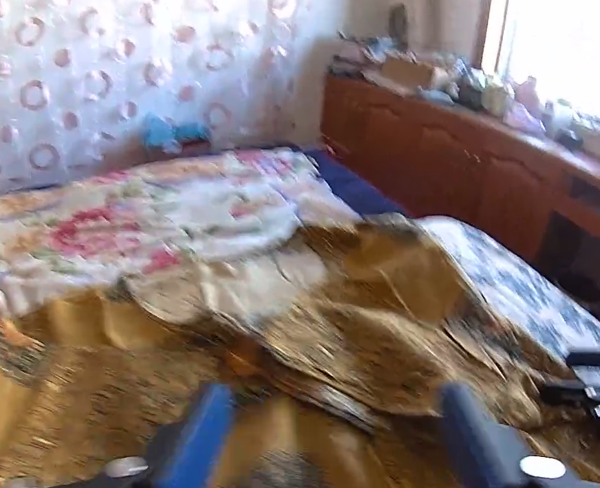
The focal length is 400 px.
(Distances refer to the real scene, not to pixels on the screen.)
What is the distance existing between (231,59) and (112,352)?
1.879 metres

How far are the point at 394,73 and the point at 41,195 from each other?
1.556 metres

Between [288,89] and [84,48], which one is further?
[288,89]

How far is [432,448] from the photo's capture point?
216 mm

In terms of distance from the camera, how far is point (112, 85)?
5.397ft

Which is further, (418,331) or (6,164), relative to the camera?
(6,164)

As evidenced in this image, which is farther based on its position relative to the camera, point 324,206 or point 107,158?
point 107,158

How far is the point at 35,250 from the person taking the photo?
862mm

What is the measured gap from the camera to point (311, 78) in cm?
210.5

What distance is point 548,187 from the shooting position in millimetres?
1158

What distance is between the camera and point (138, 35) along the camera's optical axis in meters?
1.584

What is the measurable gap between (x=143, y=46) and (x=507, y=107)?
163.5 centimetres

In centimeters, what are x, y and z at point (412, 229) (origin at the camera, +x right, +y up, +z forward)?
(10.8, 1.5, 38.0)

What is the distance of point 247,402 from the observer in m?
0.237

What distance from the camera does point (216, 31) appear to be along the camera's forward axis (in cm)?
173.7

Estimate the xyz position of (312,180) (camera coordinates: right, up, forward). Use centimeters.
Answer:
(3.8, 20.2, 126.4)

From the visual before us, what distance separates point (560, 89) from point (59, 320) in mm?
1939

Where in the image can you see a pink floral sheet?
[136, 224]
